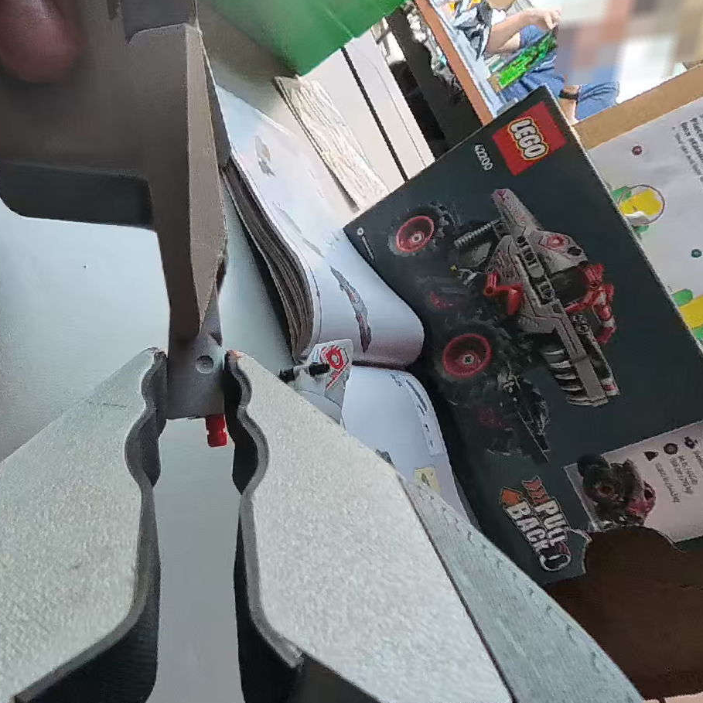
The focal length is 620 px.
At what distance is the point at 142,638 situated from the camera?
67mm

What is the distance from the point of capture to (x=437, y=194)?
0.43 metres

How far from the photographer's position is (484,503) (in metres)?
0.41

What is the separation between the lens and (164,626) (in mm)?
171

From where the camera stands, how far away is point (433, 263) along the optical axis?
16.86 inches

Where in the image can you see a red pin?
(213, 427)
